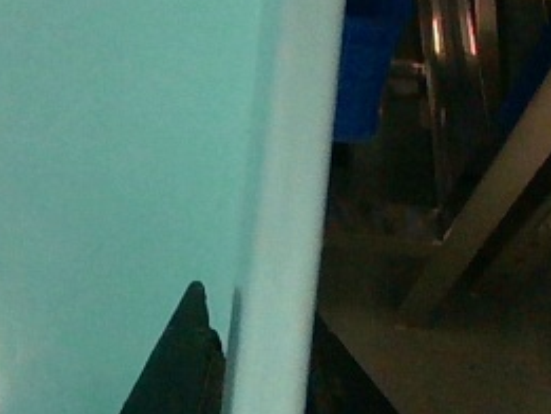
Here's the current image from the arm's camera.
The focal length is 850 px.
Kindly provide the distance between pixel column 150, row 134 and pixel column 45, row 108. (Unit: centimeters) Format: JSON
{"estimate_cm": 2}
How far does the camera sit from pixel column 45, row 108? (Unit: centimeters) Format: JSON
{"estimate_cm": 15}
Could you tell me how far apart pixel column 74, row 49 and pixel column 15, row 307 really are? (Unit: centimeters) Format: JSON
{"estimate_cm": 5}
